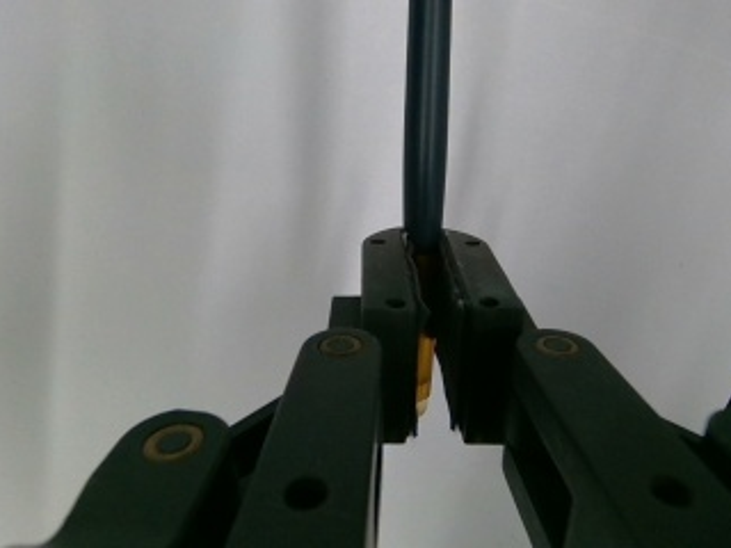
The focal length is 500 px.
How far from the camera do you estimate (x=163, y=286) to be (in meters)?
0.16

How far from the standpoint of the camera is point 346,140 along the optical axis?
147 mm

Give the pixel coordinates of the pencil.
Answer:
[428, 126]

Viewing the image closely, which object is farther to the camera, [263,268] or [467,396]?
[263,268]

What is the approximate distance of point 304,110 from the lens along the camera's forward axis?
144 mm

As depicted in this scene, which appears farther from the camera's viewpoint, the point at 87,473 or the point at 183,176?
the point at 87,473

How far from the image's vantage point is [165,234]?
153mm

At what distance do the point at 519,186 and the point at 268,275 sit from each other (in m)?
0.08

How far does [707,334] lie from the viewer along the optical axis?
0.18 m

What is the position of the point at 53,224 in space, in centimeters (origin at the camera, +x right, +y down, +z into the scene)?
(-9.2, -1.4, 15.0)

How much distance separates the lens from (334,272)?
0.526ft

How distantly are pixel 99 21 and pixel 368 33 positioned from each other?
0.07 metres

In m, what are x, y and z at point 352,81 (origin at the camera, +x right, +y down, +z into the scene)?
(-0.003, -0.055, 0.142)

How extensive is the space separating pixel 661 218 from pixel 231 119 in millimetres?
141

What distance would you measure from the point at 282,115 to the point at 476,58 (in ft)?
0.19

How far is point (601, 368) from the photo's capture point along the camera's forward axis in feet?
0.22

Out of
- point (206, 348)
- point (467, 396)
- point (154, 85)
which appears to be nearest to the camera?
point (467, 396)

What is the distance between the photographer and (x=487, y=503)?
0.639 ft
